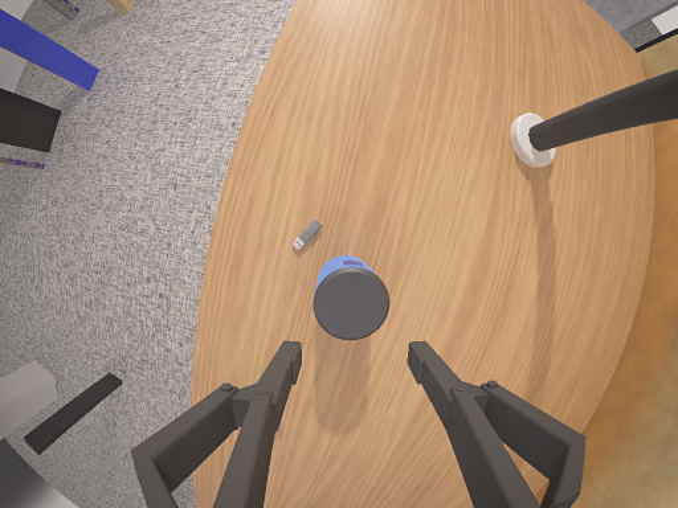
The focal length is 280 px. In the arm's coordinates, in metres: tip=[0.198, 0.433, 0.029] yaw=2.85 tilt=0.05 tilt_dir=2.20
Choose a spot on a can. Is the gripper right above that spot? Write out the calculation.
Can: at (350, 299)
Where the gripper would land: (345, 304)
Error right in the picture ≈ 0.005 m
Error up in the picture ≈ 0.005 m
Picture right, in the arm's axes = (cos(yaw), sin(yaw)) = (cos(2.85), sin(2.85)) = (-0.958, 0.287)
Picture up, in the arm's axes = (-sin(yaw), cos(yaw)) = (-0.287, -0.958)
Move = error right × picture right + error up × picture up = 0.005 × (-0.958, 0.287) + 0.005 × (-0.287, -0.958) = (-0.006, -0.003) m
Goal = tip + move = (0.198, 0.433) + (-0.006, -0.003) = (0.192, 0.430) m
Distance to move = √((-0.006)² + (-0.003)²) = 0.007 m
Lined up (within 0.02 m)? 0.007 < 0.02, so yes
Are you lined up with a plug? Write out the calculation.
Plug: at (307, 234)
Where the gripper would land: (345, 304)
Error right in the picture ≈ -0.042 m
Error up in the picture ≈ 0.061 m
Picture right, in the arm's axes = (cos(yaw), sin(yaw)) = (cos(2.85), sin(2.85)) = (-0.958, 0.287)
Picture up, in the arm's axes = (-sin(yaw), cos(yaw)) = (-0.287, -0.958)
Move = error right × picture right + error up × picture up = -0.042 × (-0.958, 0.287) + 0.061 × (-0.287, -0.958) = (0.023, -0.070) m
Goal = tip + move = (0.198, 0.433) + (0.023, -0.070) = (0.221, 0.363) m
Distance to move = √(0.023² + (-0.070)²) = 0.074 m
Lined up (within 0.02 m)? 0.074 ≥ 0.02, so no
